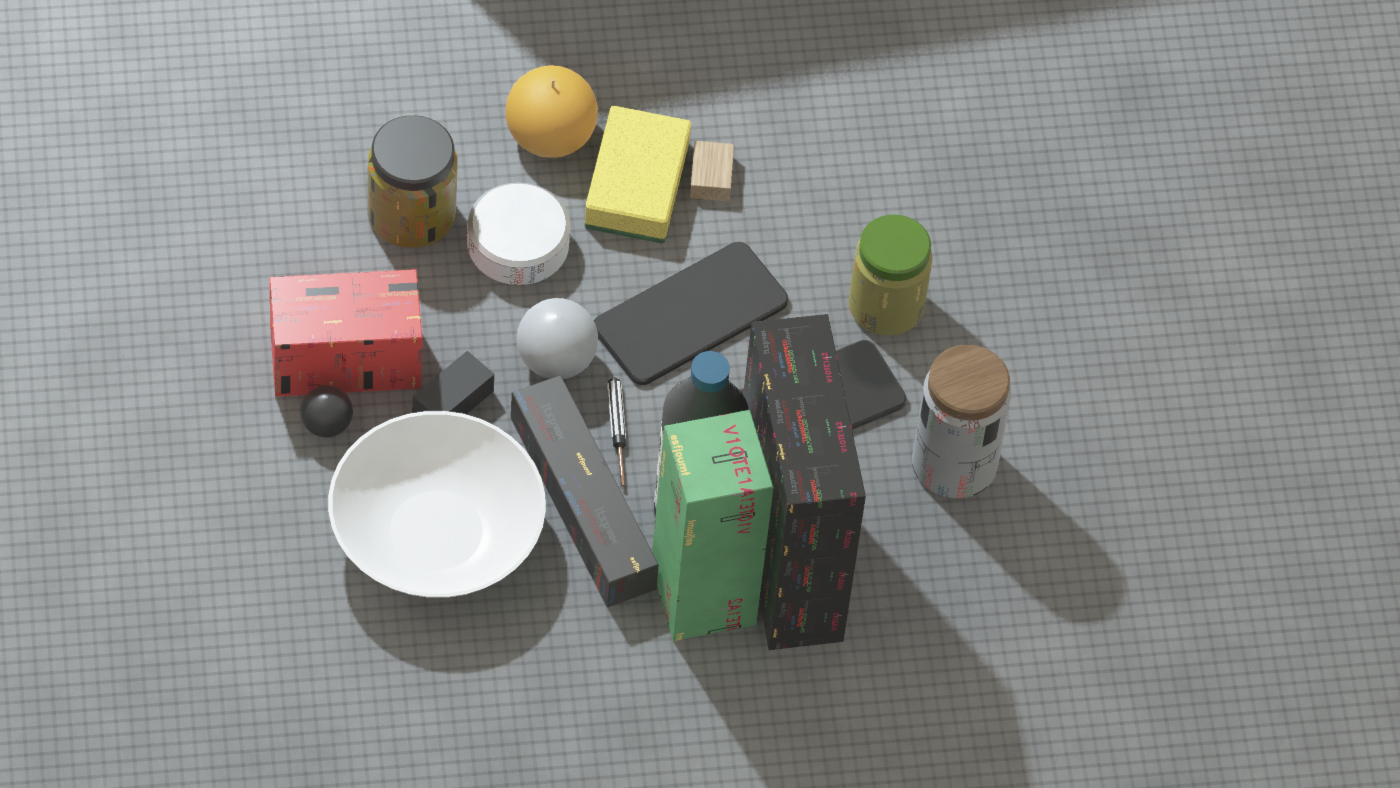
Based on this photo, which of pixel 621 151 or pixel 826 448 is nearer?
pixel 826 448

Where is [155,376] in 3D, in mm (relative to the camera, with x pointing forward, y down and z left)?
(4644, -14, 446)

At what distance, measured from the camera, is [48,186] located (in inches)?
186.55

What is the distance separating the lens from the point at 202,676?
177.04 inches

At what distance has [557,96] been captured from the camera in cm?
473.0

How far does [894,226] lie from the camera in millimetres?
4647

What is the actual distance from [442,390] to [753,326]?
1.043 ft

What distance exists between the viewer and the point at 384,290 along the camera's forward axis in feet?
15.119

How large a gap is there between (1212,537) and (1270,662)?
0.123 meters

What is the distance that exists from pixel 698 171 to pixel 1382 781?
777 millimetres

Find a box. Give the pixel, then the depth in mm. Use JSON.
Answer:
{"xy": [584, 491], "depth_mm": 4561}

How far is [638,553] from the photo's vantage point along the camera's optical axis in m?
4.532

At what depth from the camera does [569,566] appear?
14.992 ft

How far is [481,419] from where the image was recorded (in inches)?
180.48

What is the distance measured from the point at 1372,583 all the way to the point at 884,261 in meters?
0.475

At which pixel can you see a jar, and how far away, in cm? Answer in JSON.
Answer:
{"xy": [412, 181], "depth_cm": 464.3}

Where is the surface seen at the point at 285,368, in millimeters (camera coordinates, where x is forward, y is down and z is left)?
(4605, -21, 336)
